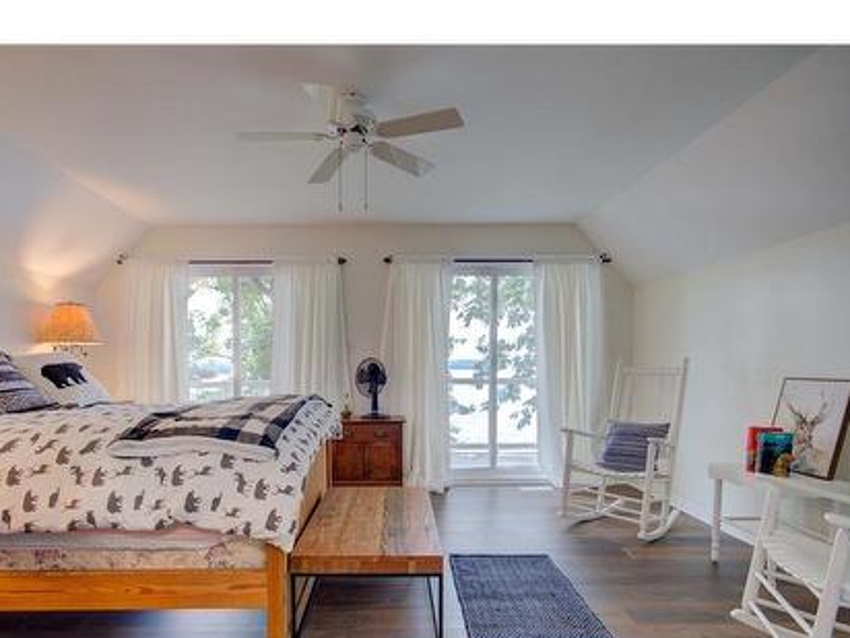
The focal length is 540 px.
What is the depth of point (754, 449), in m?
2.729
